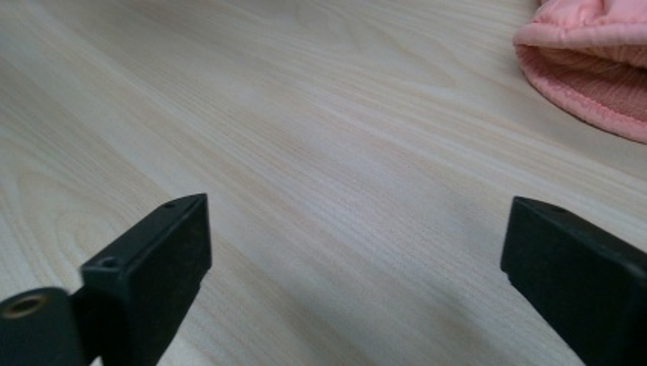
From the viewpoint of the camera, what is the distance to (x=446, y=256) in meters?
0.12

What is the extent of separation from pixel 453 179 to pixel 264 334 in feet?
0.32

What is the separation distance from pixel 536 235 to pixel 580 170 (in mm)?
90

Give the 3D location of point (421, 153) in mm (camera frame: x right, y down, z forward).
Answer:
(45, -14, 149)

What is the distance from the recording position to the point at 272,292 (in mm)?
123

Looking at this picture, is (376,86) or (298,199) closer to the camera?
(298,199)

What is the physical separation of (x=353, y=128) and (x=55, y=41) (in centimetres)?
21.4

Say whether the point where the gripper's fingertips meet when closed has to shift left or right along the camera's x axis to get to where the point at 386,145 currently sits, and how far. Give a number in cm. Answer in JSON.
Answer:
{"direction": "right", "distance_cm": 2.1}

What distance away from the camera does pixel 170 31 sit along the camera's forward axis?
0.21 meters

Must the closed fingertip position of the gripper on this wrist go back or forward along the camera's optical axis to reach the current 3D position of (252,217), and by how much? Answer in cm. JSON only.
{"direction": "forward", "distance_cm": 2.8}

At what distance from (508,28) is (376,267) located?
163 millimetres

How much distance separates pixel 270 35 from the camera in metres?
0.20

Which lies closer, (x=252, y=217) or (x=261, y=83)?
(x=252, y=217)

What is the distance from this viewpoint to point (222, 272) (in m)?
0.13

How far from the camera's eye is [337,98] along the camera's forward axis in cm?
17.1

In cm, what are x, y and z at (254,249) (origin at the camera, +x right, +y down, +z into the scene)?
(-2.7, 2.6, 13.3)

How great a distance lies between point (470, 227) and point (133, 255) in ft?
0.38

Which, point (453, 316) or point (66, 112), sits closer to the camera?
point (453, 316)

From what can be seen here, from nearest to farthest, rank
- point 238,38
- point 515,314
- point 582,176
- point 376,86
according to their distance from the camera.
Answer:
point 515,314, point 582,176, point 376,86, point 238,38

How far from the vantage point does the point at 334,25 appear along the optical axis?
20.4 centimetres

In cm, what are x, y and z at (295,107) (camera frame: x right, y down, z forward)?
(-1.4, -3.9, 17.0)

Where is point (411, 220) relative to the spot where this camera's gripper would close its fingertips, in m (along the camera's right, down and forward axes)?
(0.027, 0.006, 0.021)

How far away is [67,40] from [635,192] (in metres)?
0.32

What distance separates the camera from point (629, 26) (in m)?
0.12

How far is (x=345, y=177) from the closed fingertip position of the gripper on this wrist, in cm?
3.6

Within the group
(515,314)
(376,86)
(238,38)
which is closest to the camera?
(515,314)

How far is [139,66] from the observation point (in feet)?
0.65
